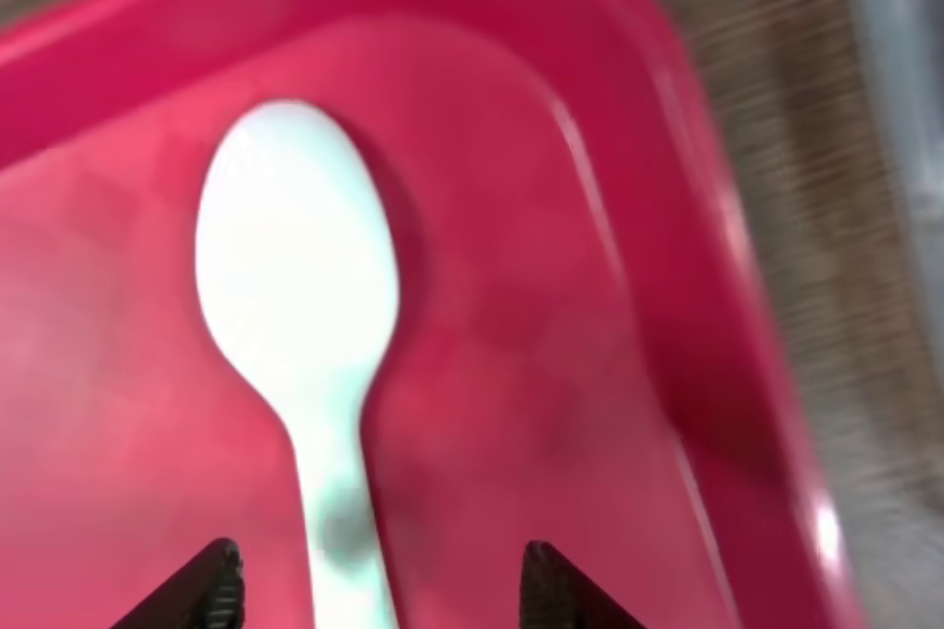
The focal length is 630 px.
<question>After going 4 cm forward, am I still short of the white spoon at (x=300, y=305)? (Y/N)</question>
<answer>N</answer>
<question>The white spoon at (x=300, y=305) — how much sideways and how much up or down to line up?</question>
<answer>left: 1.4 cm; up: 3.1 cm</answer>
